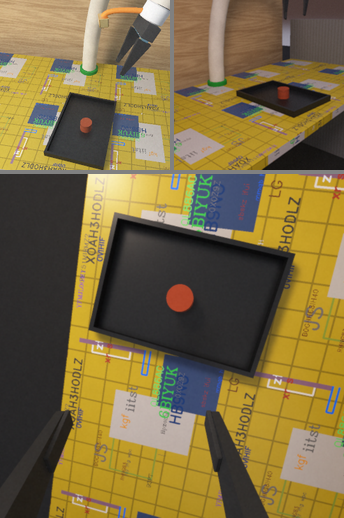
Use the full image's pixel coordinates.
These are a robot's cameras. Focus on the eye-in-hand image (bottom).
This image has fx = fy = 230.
> If the jaws kept going straight ahead, would they pass within 0.041 m of the cylinder at (x=180, y=298)?
no
> What is the depth value of the cylinder at (x=180, y=298)? [meters]
0.367
